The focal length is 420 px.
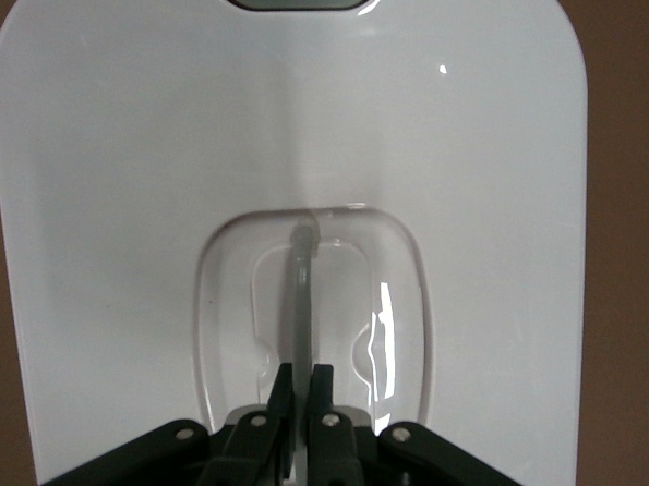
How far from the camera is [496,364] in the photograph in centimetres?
17.9

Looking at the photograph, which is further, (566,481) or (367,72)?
(566,481)

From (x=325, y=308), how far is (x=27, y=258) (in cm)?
11.7

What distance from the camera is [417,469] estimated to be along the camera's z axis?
99 mm

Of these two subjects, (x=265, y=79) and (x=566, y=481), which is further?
(x=566, y=481)

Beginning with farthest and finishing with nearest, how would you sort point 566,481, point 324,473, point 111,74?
point 566,481 → point 111,74 → point 324,473

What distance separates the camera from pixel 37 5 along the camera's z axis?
0.497 ft

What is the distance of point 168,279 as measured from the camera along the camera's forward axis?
16.8 centimetres

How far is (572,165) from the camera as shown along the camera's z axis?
0.556 ft

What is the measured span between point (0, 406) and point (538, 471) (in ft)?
0.755

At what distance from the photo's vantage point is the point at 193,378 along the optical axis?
0.174 meters

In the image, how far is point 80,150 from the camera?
159 mm

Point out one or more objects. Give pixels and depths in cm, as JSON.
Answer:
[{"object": "lid", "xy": [143, 142], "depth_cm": 16.0}]

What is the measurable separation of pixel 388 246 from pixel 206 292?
7.5 cm

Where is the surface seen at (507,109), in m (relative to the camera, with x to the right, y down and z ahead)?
(0.072, -0.053, 0.165)

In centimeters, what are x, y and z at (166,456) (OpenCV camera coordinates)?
(-3.8, 5.2, 10.2)

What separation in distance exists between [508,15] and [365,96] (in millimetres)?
63

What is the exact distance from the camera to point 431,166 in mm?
167
